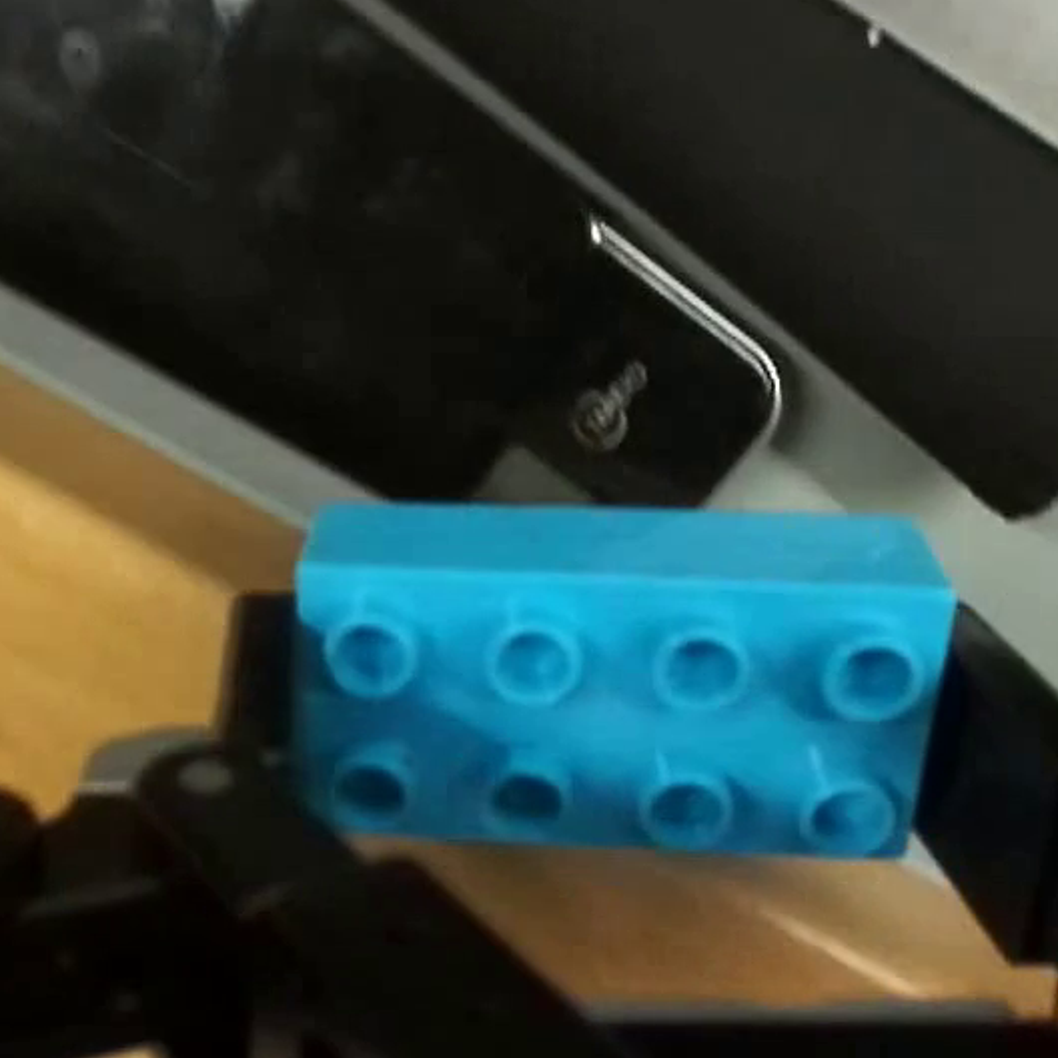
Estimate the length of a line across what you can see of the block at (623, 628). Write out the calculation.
Actual size ~ 3.6 cm
Edges: (615, 847), (628, 509)
Apparent size = sqrt((628 - 615)**2 + (847 - 509)**2) = 338 px
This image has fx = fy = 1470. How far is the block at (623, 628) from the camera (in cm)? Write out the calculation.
Depth = focal length * actual size / apparent size = 1470 * 3.6 / 338 = 15.7 cm
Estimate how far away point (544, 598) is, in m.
0.15
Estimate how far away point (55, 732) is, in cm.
19.4
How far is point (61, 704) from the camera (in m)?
0.19
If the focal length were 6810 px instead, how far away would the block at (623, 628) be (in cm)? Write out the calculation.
Depth = focal length * actual size / apparent size = 6810 * 3.6 / 338 = 72.5 cm
